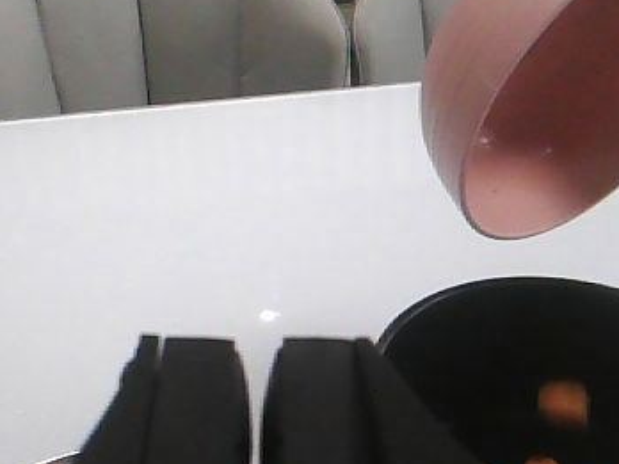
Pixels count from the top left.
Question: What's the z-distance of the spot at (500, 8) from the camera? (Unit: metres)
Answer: 0.296 m.

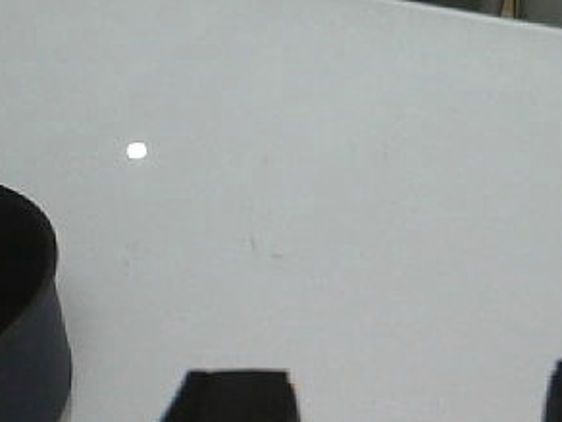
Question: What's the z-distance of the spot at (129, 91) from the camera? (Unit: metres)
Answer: 0.777 m.

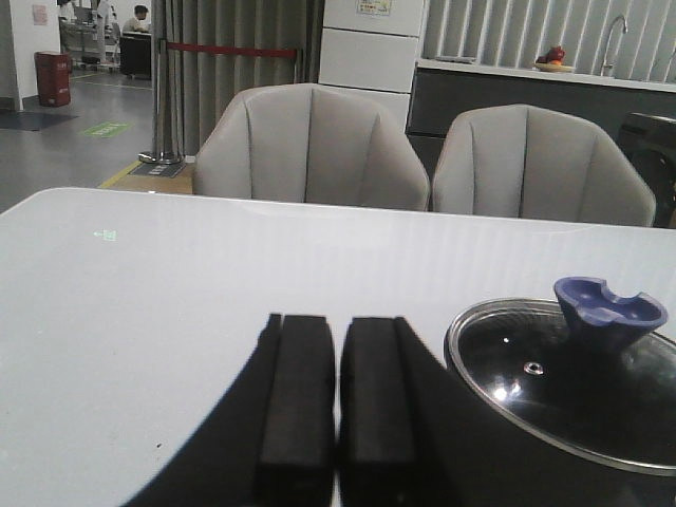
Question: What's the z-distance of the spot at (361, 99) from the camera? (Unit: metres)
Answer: 1.169 m.

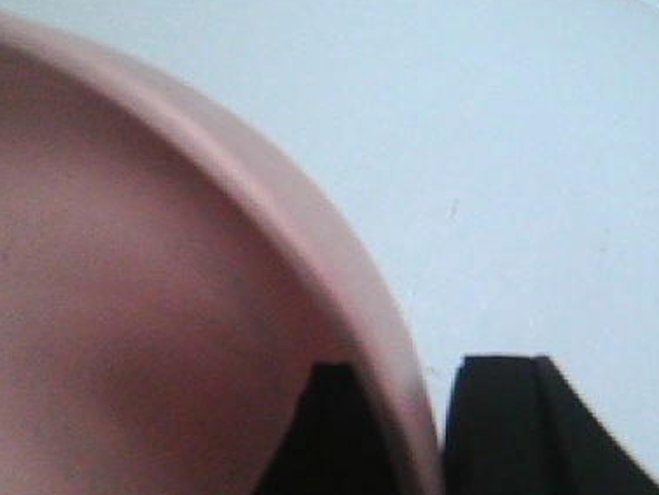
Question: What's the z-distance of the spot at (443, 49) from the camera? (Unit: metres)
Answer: 0.555 m.

